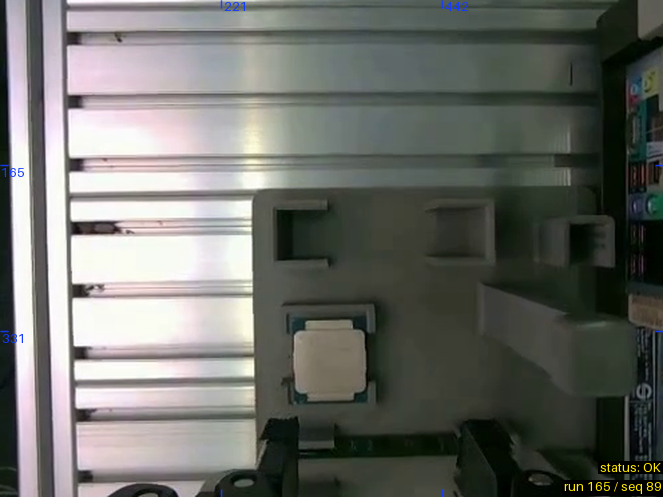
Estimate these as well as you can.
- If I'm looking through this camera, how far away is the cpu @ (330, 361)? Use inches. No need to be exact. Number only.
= 12
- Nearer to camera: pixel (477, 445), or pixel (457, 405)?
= pixel (477, 445)
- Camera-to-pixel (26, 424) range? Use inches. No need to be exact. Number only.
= 13
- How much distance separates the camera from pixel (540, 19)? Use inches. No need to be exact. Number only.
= 13
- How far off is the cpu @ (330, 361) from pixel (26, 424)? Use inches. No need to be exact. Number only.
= 8
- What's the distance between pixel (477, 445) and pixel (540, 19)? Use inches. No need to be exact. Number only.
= 12
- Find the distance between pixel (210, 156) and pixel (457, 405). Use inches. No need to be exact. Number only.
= 9
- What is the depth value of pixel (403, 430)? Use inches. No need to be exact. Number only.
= 13
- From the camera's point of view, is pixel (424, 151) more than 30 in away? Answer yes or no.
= no
